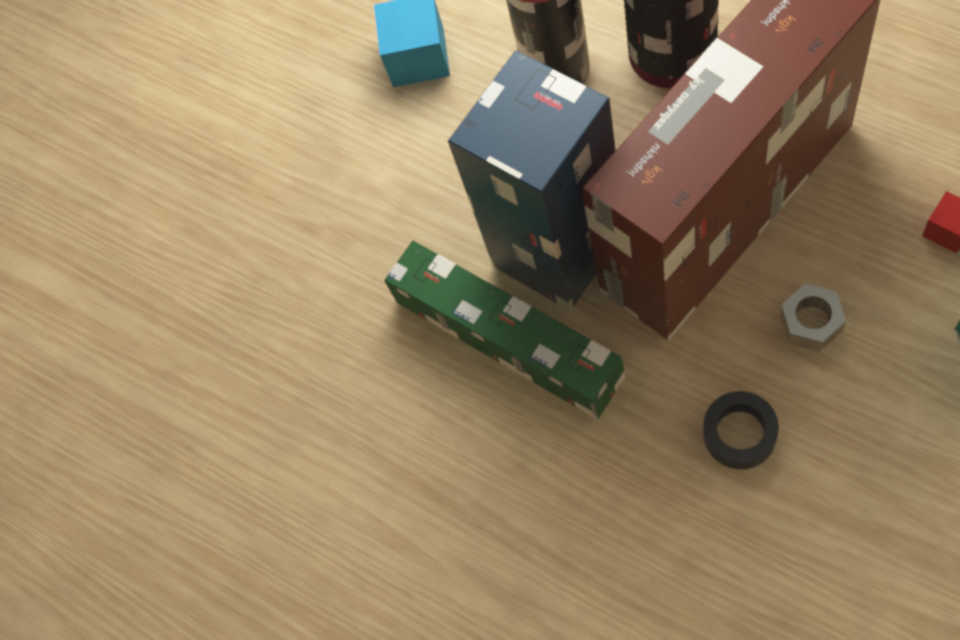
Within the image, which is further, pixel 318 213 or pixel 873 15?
pixel 318 213

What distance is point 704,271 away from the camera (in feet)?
2.855

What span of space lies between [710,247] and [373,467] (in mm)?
282

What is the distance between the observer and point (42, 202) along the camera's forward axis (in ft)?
3.397

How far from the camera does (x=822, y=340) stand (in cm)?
87.1

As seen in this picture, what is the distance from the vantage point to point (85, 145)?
3.443 ft

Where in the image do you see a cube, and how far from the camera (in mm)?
(411, 41), 980 mm

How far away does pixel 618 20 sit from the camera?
1013 millimetres

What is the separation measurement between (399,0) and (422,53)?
0.159ft

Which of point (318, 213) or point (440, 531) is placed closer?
point (440, 531)

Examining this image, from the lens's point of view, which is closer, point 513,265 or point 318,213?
point 513,265

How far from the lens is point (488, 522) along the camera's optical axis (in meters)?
0.882

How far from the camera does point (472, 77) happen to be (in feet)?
3.331

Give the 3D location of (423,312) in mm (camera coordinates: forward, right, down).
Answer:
(927, -41, -5)

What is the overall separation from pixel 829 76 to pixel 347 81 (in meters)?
0.396

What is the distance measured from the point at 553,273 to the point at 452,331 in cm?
9.5

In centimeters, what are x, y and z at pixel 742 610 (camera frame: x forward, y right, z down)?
(83.4, 17.2, 19.0)

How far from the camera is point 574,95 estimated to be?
2.536ft
